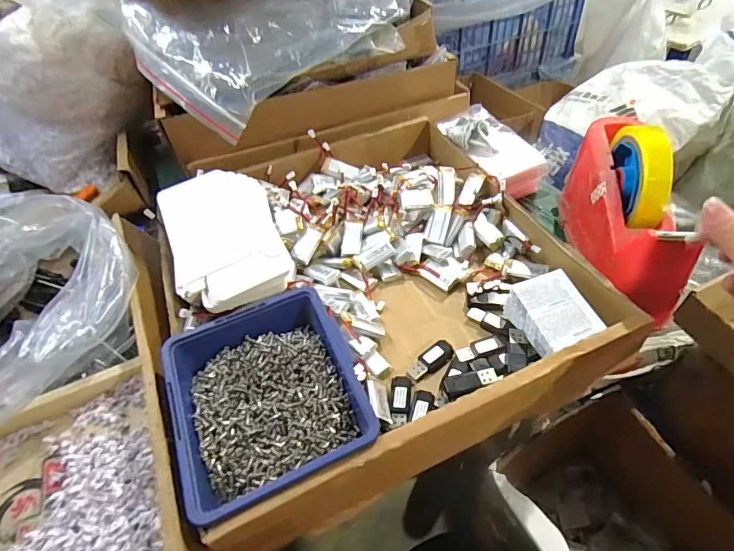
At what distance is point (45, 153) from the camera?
57.6cm

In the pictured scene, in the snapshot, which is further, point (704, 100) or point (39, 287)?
point (704, 100)

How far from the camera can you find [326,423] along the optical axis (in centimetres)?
30.8

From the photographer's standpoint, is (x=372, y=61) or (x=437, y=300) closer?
(x=437, y=300)

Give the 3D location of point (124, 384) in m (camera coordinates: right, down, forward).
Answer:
(-0.199, 0.090, 0.378)

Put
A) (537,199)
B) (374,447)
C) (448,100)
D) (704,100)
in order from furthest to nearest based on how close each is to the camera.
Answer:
(704,100)
(448,100)
(537,199)
(374,447)

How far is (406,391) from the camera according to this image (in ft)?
1.142

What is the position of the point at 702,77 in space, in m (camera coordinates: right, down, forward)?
(0.794, -0.468, 0.956)

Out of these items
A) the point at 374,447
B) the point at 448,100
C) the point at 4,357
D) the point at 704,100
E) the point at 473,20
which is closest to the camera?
the point at 374,447

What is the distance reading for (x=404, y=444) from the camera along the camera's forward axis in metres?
0.278

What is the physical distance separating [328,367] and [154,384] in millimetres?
127

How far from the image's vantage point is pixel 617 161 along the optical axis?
0.400 m

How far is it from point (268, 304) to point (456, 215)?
0.216m

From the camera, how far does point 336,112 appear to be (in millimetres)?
536

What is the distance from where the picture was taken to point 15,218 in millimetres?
418

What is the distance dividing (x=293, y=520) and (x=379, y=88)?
1.564 feet

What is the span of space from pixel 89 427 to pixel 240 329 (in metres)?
0.142

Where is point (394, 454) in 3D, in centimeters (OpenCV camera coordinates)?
(1.9, 11.5, 27.9)

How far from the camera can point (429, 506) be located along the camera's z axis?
0.976 metres

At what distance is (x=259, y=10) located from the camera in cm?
48.8

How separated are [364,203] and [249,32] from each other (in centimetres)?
22.0

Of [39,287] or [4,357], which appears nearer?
[4,357]

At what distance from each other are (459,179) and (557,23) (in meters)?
1.341
